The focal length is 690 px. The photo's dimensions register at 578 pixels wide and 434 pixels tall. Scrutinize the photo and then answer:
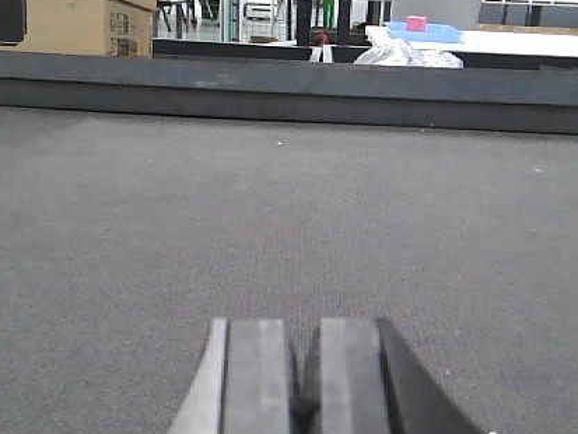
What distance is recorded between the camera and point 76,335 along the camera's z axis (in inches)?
17.42

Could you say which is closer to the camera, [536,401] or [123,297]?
[536,401]

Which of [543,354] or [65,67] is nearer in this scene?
[543,354]

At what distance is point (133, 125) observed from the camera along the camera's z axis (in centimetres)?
91.0

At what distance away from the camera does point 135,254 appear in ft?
1.811

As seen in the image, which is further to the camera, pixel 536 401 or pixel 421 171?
pixel 421 171

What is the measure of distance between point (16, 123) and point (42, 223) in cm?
34.6

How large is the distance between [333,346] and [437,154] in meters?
0.752

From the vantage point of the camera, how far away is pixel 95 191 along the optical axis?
68.2 centimetres

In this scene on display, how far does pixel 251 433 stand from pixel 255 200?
584 millimetres

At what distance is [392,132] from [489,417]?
1.930 ft

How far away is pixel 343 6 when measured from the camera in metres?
1.907

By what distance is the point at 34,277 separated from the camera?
51.3 cm

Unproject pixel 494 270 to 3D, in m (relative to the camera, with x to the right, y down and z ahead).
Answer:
(0.160, 0.042, 0.540)

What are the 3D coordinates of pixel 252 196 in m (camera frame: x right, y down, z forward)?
(-0.035, -0.020, 0.678)

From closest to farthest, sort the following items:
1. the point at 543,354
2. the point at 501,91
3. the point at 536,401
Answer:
the point at 536,401, the point at 543,354, the point at 501,91

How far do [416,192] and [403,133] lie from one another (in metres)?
0.227

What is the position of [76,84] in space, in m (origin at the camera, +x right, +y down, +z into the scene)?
(-0.293, -0.183, 0.961)

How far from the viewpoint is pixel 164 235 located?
1.929 feet

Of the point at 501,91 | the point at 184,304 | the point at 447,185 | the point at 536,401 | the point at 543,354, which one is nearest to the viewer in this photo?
the point at 536,401

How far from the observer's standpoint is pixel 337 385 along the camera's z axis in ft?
0.315

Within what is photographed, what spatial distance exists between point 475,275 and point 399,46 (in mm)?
1245

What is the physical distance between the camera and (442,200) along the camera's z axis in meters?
0.684
